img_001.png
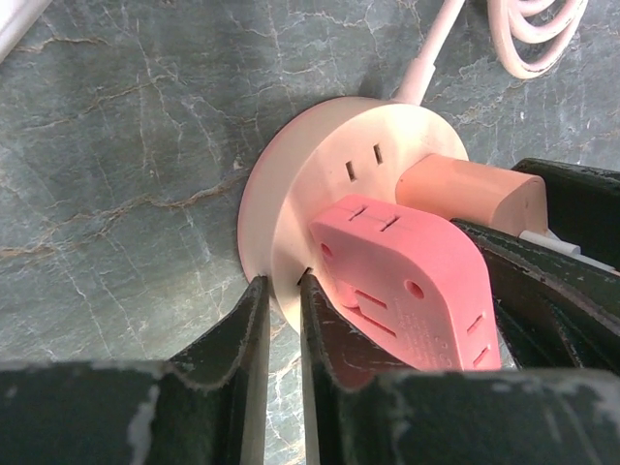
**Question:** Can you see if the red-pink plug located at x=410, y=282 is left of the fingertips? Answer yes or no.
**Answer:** No.

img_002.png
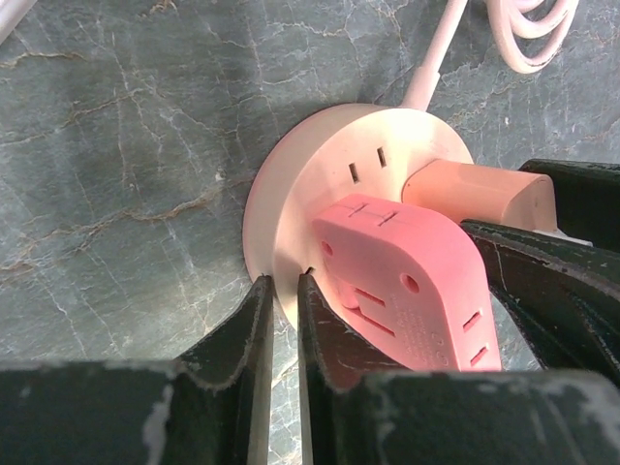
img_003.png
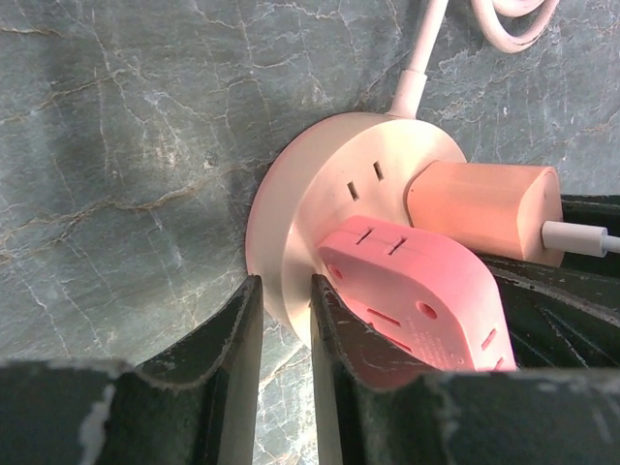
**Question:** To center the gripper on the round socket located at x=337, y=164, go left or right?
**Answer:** Right.

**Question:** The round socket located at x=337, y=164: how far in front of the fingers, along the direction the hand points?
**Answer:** 0.03 m.

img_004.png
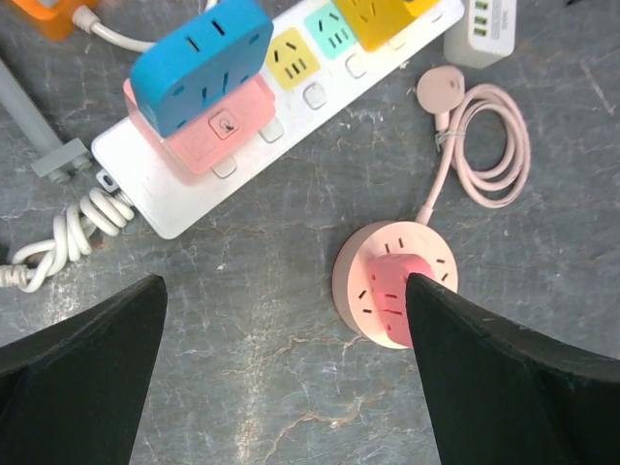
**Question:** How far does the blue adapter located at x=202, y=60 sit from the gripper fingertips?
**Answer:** 0.09 m.

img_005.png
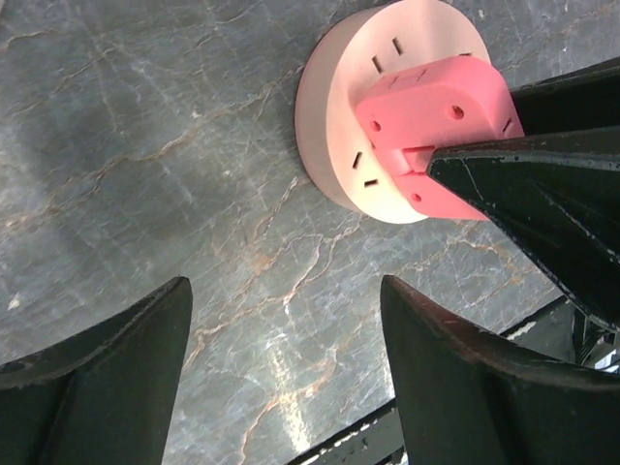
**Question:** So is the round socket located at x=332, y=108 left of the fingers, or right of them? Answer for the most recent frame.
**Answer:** Right.

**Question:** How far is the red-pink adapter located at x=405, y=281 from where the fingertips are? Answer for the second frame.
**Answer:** 0.05 m.

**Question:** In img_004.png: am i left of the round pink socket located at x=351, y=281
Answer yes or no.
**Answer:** Yes.

